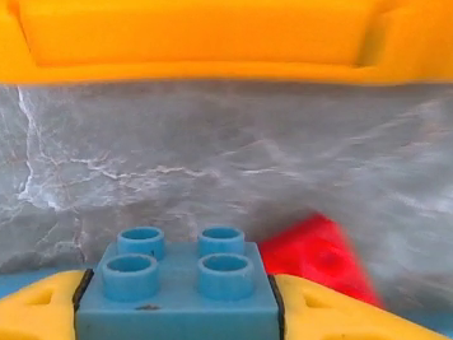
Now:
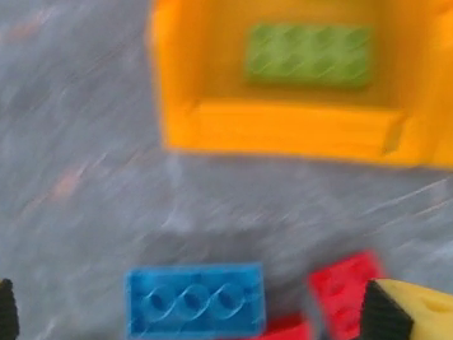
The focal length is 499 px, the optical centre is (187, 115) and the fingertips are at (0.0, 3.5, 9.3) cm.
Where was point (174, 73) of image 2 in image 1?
out of view
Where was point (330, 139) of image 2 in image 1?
[266, 48]
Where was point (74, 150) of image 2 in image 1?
out of view
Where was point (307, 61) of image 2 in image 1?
out of view
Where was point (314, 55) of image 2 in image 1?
out of view
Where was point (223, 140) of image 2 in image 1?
[83, 63]
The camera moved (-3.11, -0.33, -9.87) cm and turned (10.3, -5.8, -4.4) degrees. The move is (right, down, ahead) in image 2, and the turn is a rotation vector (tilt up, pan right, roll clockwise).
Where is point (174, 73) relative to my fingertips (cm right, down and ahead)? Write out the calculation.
In image 1: out of view, so can't triangulate
Estimated depth ≈ 21.6 cm
Right of the camera = (x - centre x) · depth / focal length = (174 - 187) · 21.6 / 499 = -0.6 cm
Down from the camera = (y - centre y) · depth / focal length = (73 - 115) · 21.6 / 499 = -1.8 cm
From the fingertips = (right, down, depth) - fingertips = (-0.6, -1.8, 21.6) - (0.0, 3.5, 9.3) = (-0.6, -5.3, 12.3) cm
Would closing now pinch that exact spot? no
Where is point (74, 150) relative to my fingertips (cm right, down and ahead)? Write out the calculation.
In image 1: out of view, so can't triangulate
Estimated depth ≈ 28.1 cm
Right of the camera = (x - centre x) · depth / focal length = (74 - 187) · 28.1 / 499 = -6.4 cm
Down from the camera = (y - centre y) · depth / focal length = (150 - 115) · 28.1 / 499 = 2.0 cm
From the fingertips = (right, down, depth) - fingertips = (-6.4, 2.0, 28.1) - (0.0, 3.5, 9.3) = (-6.4, -1.5, 18.8) cm
Would closing now pinch that exact spot? no
